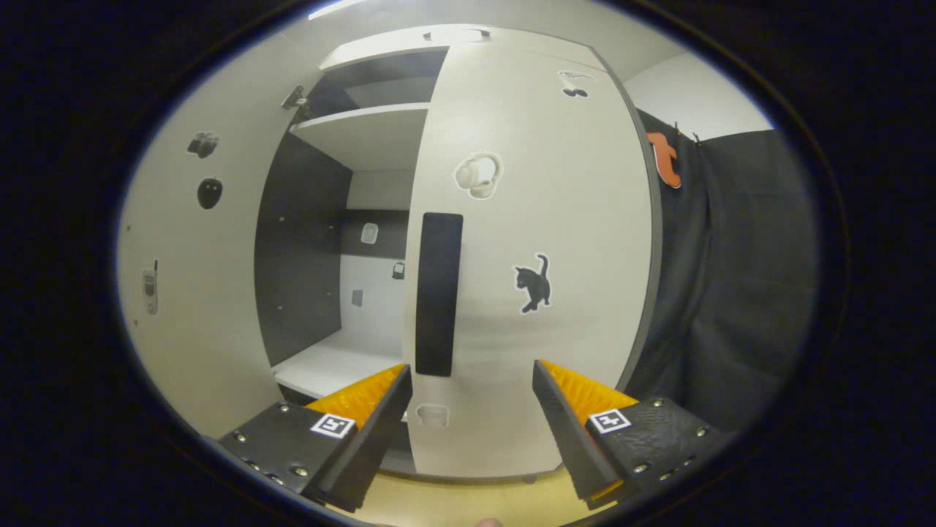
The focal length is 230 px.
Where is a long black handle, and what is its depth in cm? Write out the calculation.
Position in the image: (437, 293)
Opposite edges: (417, 293), (456, 296)
Size in pixels = √((456 − 417)² + (296 − 293)²) = 39 px
Actual size ≈ 2.8 cm
Distance from the camera = focal length × actual size ÷ size in pixels = 230 × 2.8 ÷ 39 = 16.5 cm
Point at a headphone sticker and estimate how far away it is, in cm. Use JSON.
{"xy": [477, 174], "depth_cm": 19.1}
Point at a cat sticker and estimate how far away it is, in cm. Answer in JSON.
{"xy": [534, 282], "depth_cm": 19.7}
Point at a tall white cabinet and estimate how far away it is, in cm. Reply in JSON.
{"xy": [351, 146], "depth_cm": 34.3}
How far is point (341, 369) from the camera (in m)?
0.32
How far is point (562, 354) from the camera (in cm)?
20.2
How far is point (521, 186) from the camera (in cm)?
19.1
